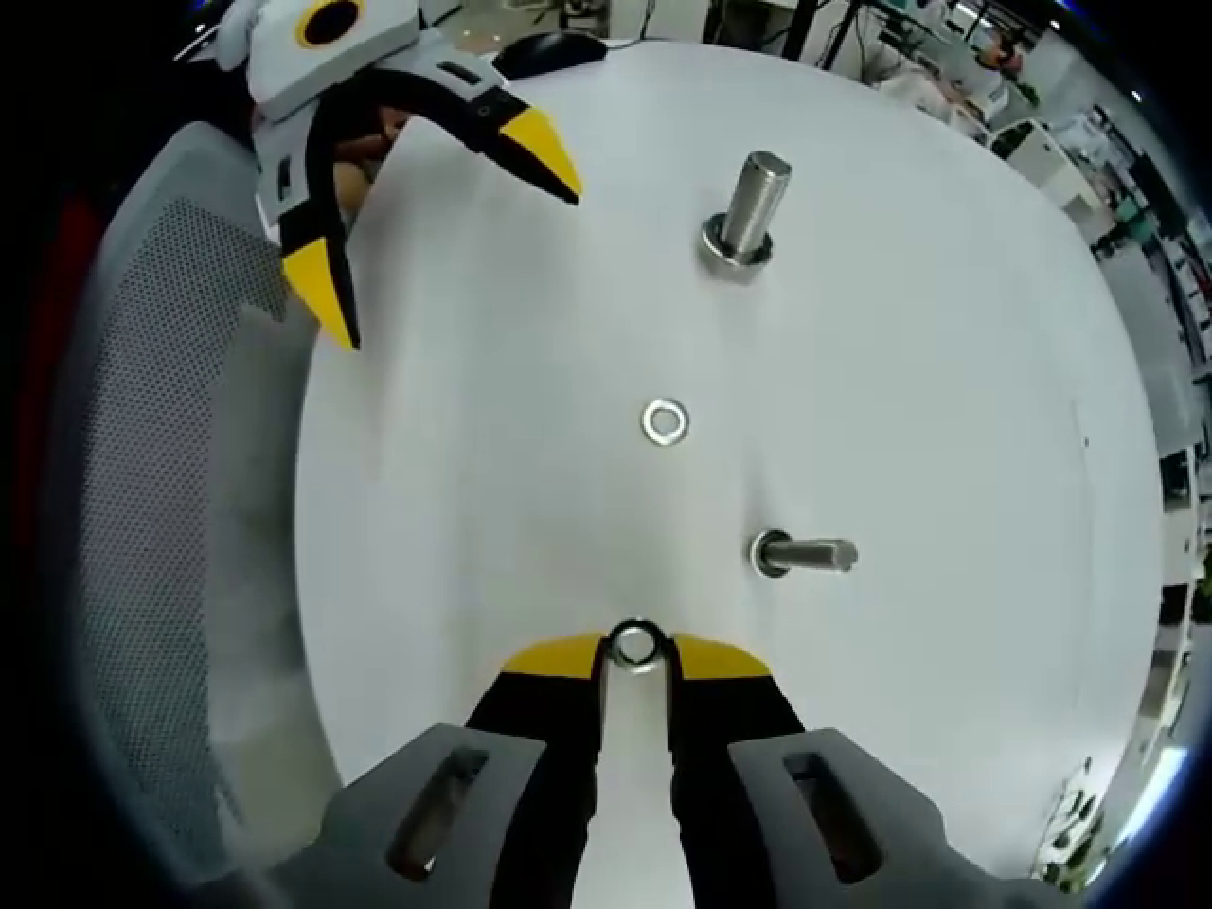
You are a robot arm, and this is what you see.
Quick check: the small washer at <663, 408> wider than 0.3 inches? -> Yes.
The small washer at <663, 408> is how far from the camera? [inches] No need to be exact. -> Estimated at 6 inches.
